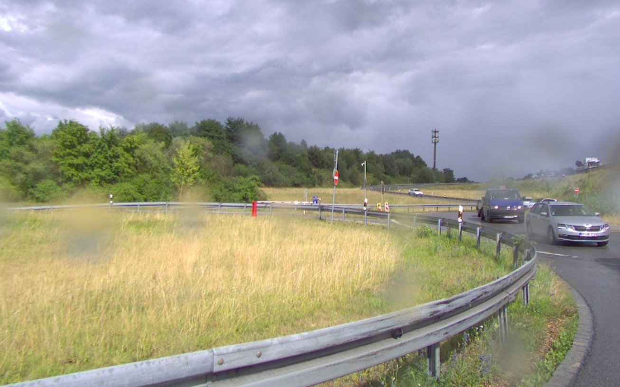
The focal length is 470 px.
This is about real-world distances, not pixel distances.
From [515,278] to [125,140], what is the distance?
52788mm

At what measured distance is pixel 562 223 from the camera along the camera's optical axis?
1598 cm

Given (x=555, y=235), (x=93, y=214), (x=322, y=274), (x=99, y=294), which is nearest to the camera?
(x=99, y=294)

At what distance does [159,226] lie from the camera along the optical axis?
2532cm

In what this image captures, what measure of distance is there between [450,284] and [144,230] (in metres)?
18.2

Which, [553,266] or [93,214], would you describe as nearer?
[553,266]

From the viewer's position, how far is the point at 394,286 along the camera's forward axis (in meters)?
8.97

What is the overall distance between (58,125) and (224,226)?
4217cm

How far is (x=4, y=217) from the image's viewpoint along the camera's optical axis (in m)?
26.8

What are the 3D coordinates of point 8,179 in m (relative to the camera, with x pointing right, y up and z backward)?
(-30.68, 1.38, -47.73)

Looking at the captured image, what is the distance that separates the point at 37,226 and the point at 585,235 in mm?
25820

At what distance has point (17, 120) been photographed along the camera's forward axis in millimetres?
52249

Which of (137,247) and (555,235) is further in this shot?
(137,247)

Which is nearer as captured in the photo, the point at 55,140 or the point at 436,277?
the point at 436,277

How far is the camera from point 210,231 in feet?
74.4

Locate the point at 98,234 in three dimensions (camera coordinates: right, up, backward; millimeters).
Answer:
(-10173, -1906, -22533)

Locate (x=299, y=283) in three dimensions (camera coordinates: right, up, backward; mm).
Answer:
(-200, -1599, -8636)

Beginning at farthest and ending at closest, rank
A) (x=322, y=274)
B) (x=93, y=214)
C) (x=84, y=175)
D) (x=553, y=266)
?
(x=84, y=175)
(x=93, y=214)
(x=553, y=266)
(x=322, y=274)

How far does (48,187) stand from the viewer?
48067 millimetres

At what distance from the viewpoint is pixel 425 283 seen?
896 centimetres

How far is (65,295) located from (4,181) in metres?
46.8

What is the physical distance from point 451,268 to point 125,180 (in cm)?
4598

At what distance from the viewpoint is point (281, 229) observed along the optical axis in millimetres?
22361
